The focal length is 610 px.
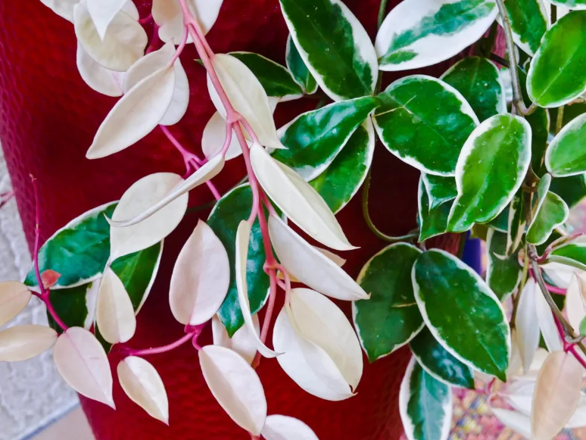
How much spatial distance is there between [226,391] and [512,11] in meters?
0.20

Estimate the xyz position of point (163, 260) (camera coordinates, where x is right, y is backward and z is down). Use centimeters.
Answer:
(-7, -31, 2)

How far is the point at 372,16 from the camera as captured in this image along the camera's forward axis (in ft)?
0.89

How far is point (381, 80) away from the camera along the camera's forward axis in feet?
0.94

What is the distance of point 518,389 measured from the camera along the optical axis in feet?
1.35

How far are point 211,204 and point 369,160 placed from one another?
0.08 m

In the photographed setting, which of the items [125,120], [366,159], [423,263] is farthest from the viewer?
[423,263]

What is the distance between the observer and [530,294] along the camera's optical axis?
33cm

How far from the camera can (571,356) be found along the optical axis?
0.95 feet

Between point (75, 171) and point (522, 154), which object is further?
point (75, 171)

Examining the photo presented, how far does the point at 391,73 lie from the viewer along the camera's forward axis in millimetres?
284

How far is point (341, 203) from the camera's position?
10.0 inches

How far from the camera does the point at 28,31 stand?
269 mm

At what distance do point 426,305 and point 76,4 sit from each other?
20 centimetres

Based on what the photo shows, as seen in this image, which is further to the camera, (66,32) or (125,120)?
(66,32)

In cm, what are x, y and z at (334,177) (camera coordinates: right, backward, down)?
(2, -26, -2)

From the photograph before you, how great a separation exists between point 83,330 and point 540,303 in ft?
0.78

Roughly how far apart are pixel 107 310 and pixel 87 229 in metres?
0.04

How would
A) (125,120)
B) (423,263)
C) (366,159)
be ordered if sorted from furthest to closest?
(423,263), (366,159), (125,120)

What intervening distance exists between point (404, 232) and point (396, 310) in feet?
0.14

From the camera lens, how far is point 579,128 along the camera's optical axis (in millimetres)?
255

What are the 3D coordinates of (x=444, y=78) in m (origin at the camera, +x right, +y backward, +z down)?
(0.07, -0.27, -0.06)
